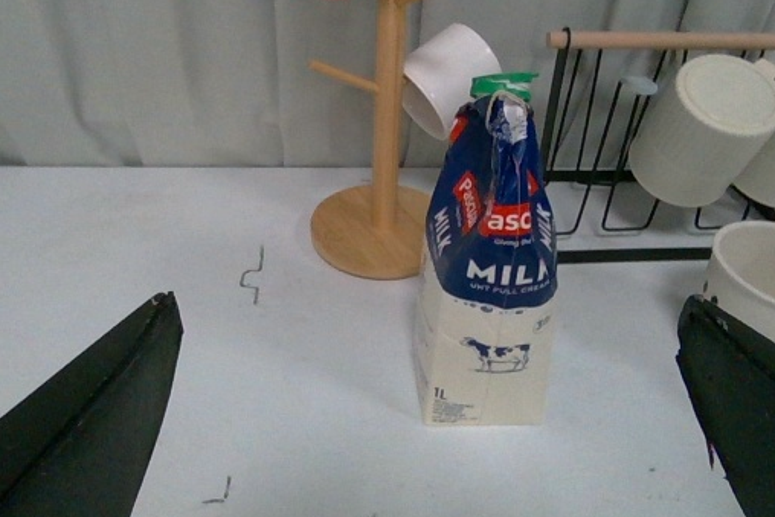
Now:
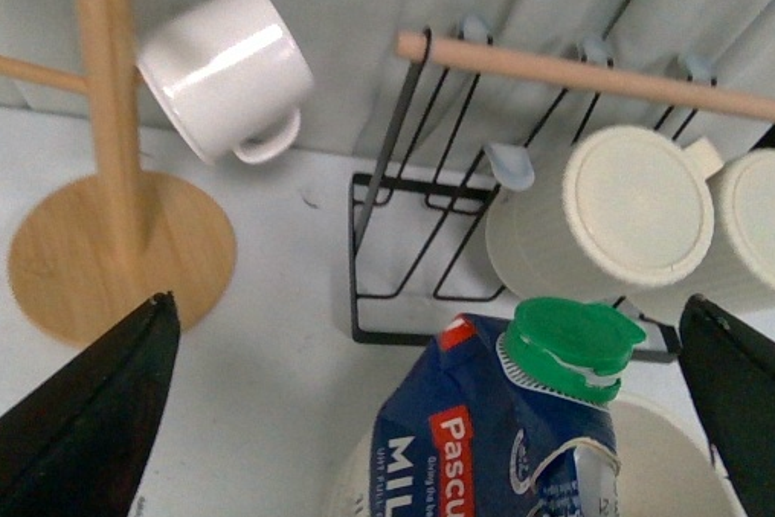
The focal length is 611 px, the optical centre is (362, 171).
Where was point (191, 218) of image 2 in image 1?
[418, 204]
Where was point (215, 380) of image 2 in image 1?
hidden
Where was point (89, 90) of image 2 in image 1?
[381, 88]
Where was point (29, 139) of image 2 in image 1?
[292, 180]
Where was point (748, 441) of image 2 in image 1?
on the gripper
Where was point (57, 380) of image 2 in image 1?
on the gripper
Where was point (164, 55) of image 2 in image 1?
[418, 64]
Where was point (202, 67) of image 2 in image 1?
[441, 67]
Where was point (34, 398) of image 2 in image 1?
on the gripper
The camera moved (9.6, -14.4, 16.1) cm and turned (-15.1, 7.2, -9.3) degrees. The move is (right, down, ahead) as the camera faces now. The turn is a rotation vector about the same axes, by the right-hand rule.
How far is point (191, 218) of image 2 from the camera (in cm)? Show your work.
Same point in image 1: (418, 204)
Lens distortion: small
Corrected for the turn = (418, 204) rotated by (15.1, -7.2, 9.3) degrees = (348, 44)
Parallax in y = 44 - 218 = -174 px
Pixels from centre = 44 - 171 = -127 px
Depth = (focal length × move down - pixels from centre × move ahead) / parallax = (611 × (-14.4) - (-127) × 16.1) / (-174) = (-8798.4 - (-2044.7)) / (-174) = -6753.7 / (-174) = 38.8 cm
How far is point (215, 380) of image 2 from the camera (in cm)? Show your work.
Same point in image 1: hidden, so can't triangulate
Depth by eye ≈ 33.6 cm
